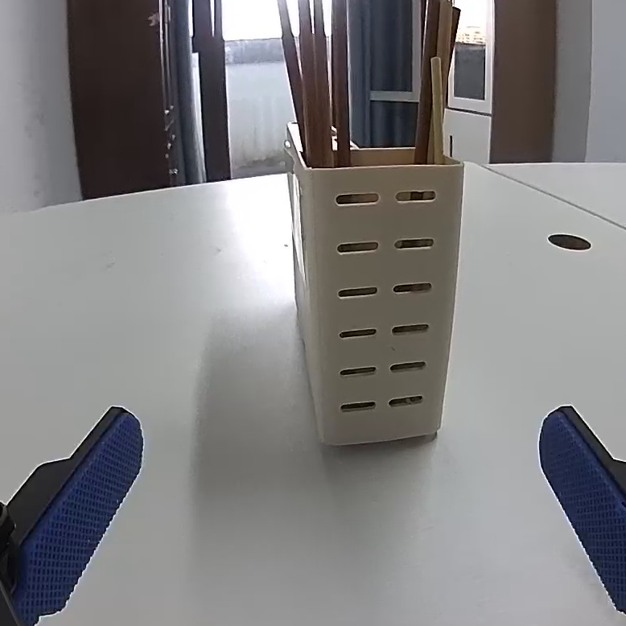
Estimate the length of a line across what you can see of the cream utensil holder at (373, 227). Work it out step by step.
True size ≈ 16.6 cm
Opposite edges: (374, 149), (393, 439)
Apparent size = √((393 - 374)² + (439 - 149)²) = 291 px
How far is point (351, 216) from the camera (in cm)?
22.3
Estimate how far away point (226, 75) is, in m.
3.10
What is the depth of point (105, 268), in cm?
54.4
